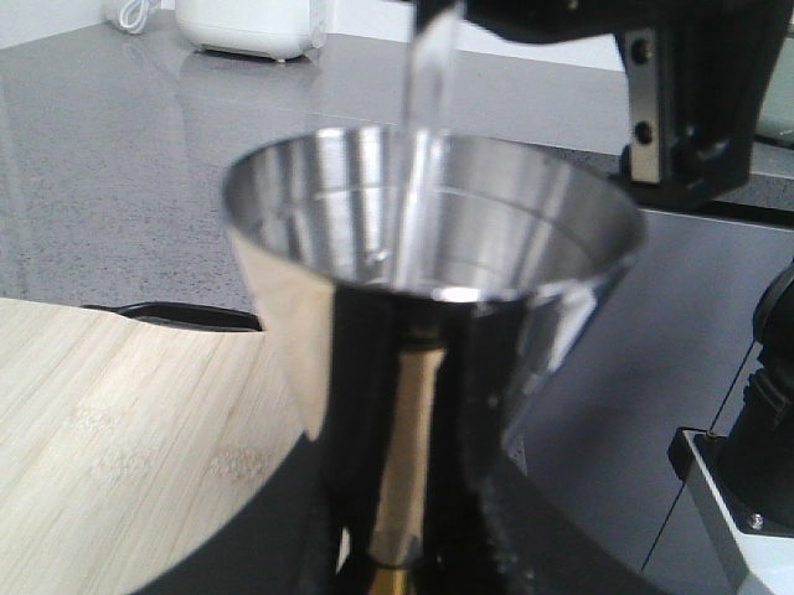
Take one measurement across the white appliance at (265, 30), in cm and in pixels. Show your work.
Actual size ≈ 21.1 cm
Endpoints: (181, 30), (324, 30)
Size in the image = 324 - 181 = 143 px
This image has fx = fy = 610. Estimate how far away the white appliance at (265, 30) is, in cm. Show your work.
Distance = focal length × actual size / size in the image = 610 × 21.1 / 143 = 90.0 cm
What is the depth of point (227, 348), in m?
0.285
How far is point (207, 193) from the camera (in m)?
0.482
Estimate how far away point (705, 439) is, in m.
0.433
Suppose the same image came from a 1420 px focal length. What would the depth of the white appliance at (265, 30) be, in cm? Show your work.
Distance = focal length × actual size / size in the image = 1420 × 21.1 / 143 = 209.5 cm
